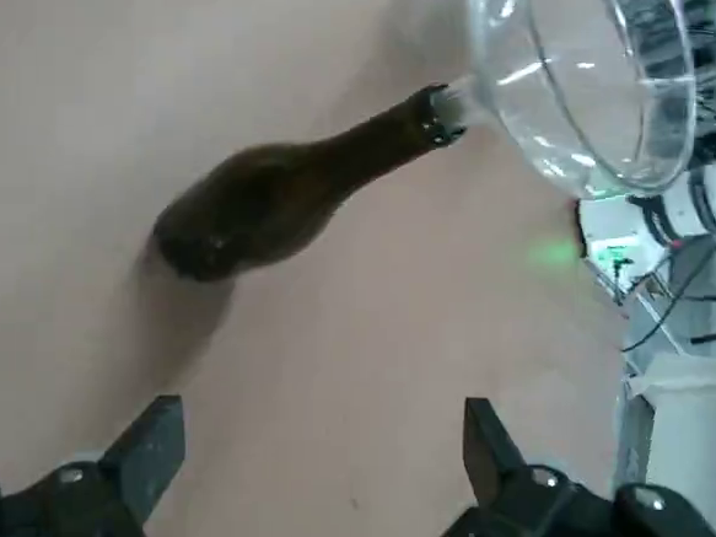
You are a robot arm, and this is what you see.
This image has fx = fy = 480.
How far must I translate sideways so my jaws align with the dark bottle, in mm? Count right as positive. -54
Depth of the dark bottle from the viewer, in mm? 312
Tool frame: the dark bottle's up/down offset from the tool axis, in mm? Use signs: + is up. 58
